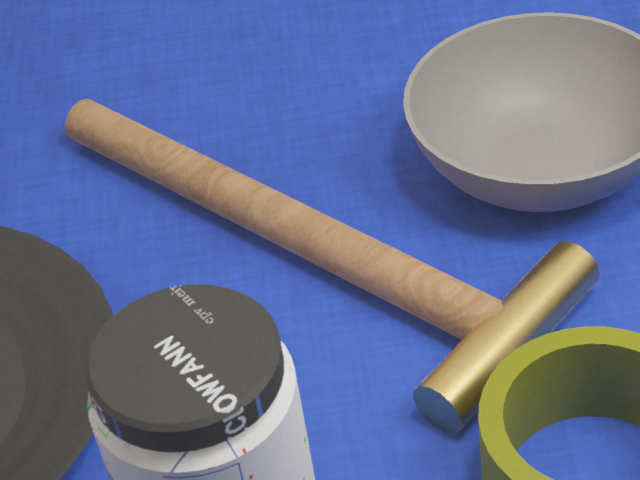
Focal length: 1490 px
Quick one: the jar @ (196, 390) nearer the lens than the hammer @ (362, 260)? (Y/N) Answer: Y
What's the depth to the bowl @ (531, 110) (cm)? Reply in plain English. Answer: It's 81.1 centimeters away.
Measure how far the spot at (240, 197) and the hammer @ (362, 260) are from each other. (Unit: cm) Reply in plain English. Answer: I get 8.1 centimeters.
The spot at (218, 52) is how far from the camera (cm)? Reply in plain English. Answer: I'd say 89.3 centimeters.
